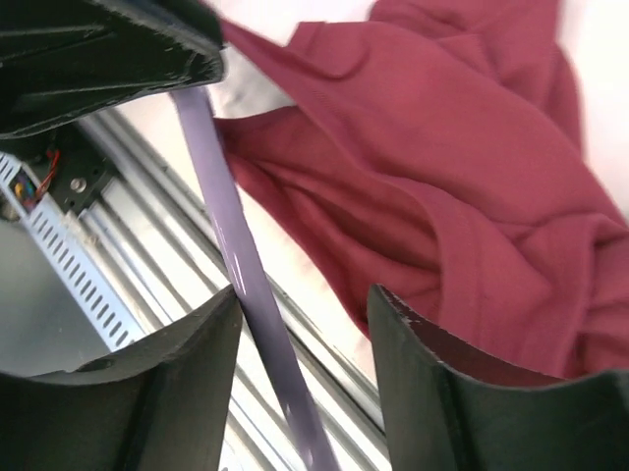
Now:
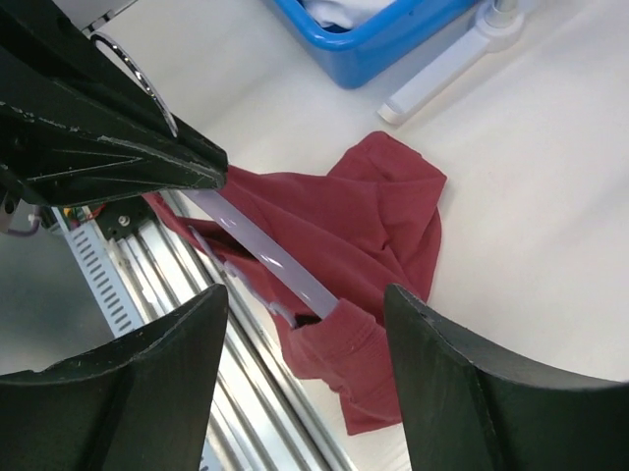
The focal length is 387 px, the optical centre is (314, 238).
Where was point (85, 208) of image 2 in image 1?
[34, 180]
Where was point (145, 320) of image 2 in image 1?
[130, 309]
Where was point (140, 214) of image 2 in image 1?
[96, 172]
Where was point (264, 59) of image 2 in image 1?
out of view
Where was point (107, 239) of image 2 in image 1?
[65, 213]
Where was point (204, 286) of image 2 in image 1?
[194, 248]
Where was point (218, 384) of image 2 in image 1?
[237, 380]
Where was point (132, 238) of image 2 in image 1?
[96, 207]
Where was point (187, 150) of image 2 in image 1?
moved
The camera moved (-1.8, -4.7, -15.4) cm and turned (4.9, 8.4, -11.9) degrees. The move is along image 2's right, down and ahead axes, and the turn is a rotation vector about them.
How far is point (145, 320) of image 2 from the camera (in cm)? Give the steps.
Same point in image 1: (130, 309)
Lens distortion: small
With the camera's turn undone = (130, 309) rotated by (-4.9, -8.4, 11.9) degrees = (35, 301)
Parallax in x = 35 - 145 = -110 px
Pixels from centre = 35 - 314 = -279 px
Depth = (focal length × move right - pixels from centre × move ahead) / parallax = (387 × (-1.8) - (-279) × (-15.4)) / (-110) = (-696.6 - 4296.6) / (-110) = -4993.2 / (-110) = 45.4 cm
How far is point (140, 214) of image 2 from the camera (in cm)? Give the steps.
Same point in image 1: (96, 172)
Lens distortion: small
With the camera's turn undone = (96, 172) rotated by (-4.9, -8.4, 11.9) degrees = (36, 148)
Parallax in x = 36 - 140 = -104 px
Pixels from centre = 36 - 314 = -278 px
Depth = (focal length × move right - pixels from centre × move ahead) / parallax = (387 × (-1.8) - (-278) × (-15.4)) / (-104) = (-696.6 - 4281.2) / (-104) = -4977.8 / (-104) = 47.9 cm
